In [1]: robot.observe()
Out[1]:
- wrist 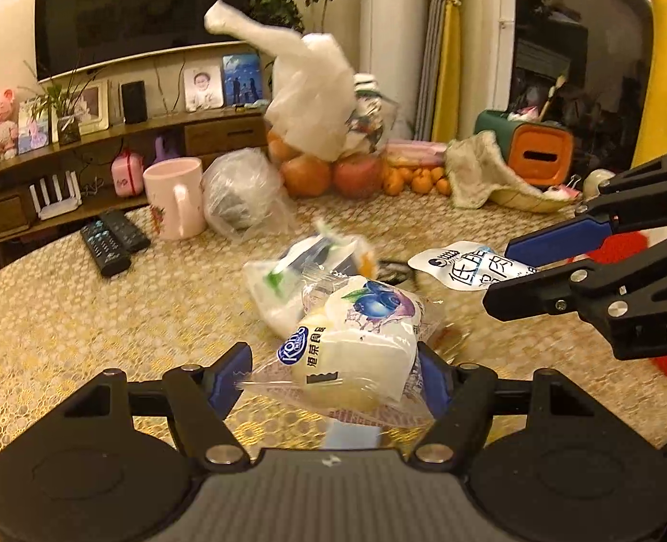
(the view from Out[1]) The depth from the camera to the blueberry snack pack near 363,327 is 12.8 cm.
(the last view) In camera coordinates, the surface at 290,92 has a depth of 44.9 cm.
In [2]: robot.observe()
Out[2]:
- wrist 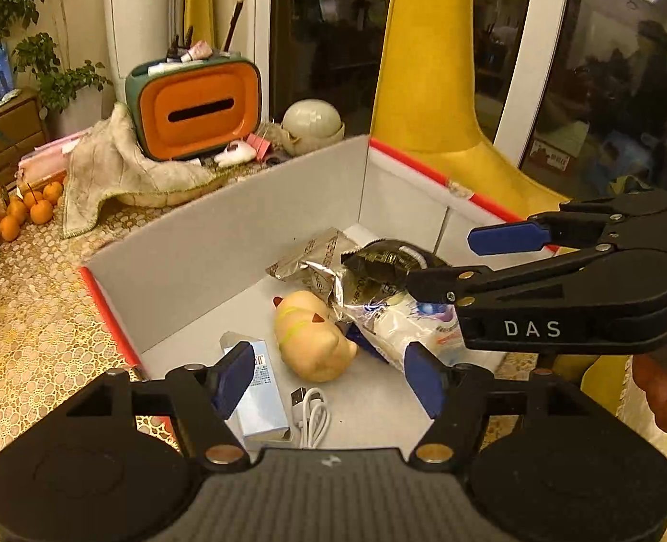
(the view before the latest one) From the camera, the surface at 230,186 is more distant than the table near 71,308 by 10.3 cm.
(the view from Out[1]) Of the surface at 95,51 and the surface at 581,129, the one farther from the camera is the surface at 581,129.
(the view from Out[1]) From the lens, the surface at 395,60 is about 152.0 cm away.
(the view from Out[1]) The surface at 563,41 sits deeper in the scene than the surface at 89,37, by 39.6 cm.
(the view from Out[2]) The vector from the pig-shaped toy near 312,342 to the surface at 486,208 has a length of 17.6 cm.
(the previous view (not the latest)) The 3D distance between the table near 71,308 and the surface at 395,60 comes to 171.4 cm.
